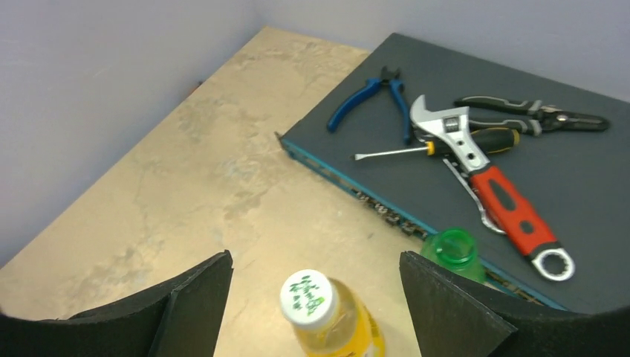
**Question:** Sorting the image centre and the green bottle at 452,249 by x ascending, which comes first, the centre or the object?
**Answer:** the centre

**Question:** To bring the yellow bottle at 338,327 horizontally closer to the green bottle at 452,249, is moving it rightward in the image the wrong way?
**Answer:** no

